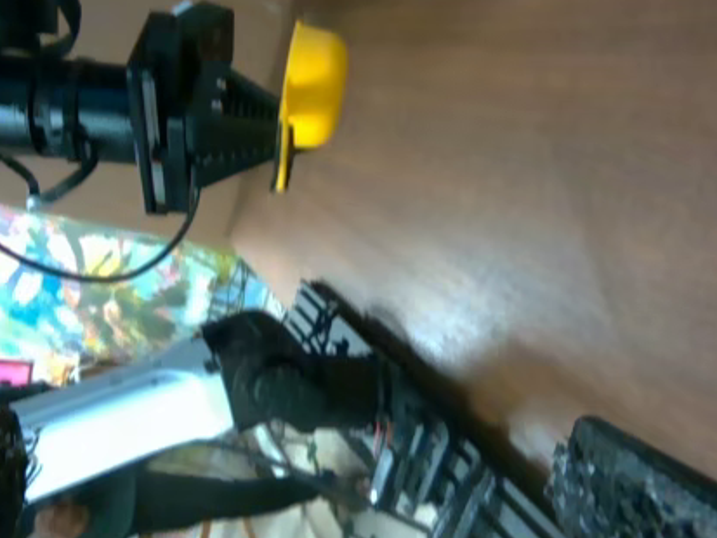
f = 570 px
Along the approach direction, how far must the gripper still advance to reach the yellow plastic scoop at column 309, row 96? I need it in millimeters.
206 mm
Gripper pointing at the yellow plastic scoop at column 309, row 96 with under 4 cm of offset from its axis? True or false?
true
